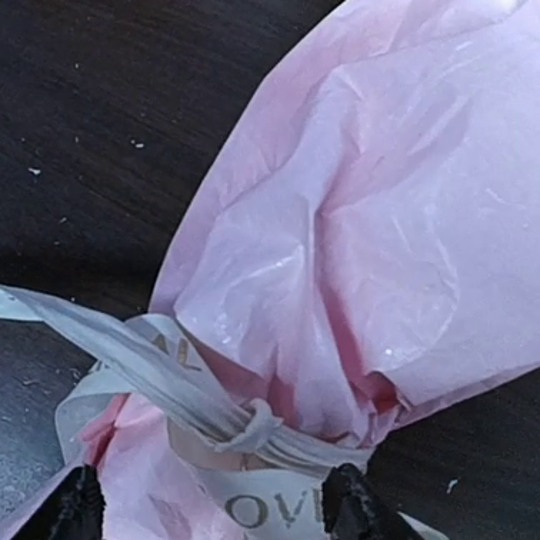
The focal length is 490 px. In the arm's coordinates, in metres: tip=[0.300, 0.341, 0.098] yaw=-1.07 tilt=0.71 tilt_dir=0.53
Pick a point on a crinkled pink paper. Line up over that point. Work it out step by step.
Crinkled pink paper: at (423, 205)
Going straight down, the gripper lands at: (217, 471)
Error right in the image ≈ 0.052 m
Error up in the image ≈ 0.063 m
Image right, in the arm's axes = (cos(yaw), sin(yaw)) = (cos(-1.07), sin(-1.07)) = (0.480, -0.877)
Image up, in the arm's axes = (-sin(yaw), cos(yaw)) = (0.877, 0.480)
Move = error right × image right + error up × image up = 0.052 × (0.480, -0.877) + 0.063 × (0.877, 0.480) = (0.080, -0.015) m
Goal = tip + move = (0.300, 0.341) + (0.080, -0.015) = (0.380, 0.326) m
Distance to move = √(0.080² + (-0.015)²) = 0.081 m
Lined up before moving (within 0.02 m)? 0.081 ≥ 0.02, so no
